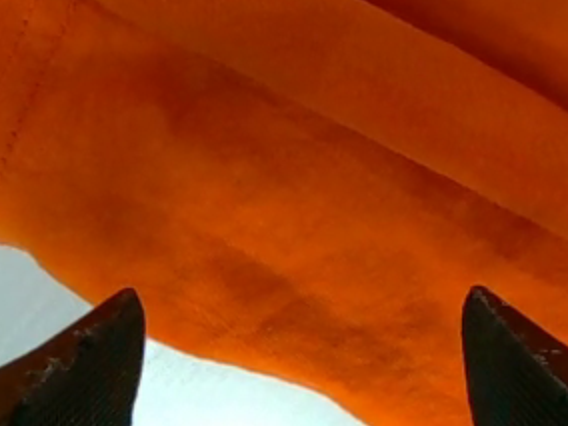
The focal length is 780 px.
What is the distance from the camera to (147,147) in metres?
0.158

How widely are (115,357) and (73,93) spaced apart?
0.056 m

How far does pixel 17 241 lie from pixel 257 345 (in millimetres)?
56

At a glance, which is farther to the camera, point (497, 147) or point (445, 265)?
point (445, 265)

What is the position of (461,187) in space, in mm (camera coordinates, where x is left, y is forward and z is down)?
(-35, 154, -5)

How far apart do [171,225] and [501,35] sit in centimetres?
7.6

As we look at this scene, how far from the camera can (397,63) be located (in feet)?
0.443

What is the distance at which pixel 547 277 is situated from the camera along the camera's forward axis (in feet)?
0.515

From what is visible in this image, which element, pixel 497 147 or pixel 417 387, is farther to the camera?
pixel 417 387

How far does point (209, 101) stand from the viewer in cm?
15.5

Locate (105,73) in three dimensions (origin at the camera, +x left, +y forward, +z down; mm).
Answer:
(35, 155, -28)

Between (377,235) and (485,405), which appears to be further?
(377,235)

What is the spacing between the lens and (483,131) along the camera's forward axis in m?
0.137

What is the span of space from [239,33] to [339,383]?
0.082 m

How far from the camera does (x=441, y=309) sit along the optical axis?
6.42 inches

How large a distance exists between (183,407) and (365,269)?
0.251ft

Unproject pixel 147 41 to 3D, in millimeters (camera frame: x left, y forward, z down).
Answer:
(27, 154, -34)

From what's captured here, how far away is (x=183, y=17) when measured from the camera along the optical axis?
0.440 feet

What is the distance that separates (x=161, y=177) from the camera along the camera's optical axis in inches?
6.30

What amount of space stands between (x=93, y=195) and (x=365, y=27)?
6.5 centimetres

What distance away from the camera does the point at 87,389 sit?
0.370 feet
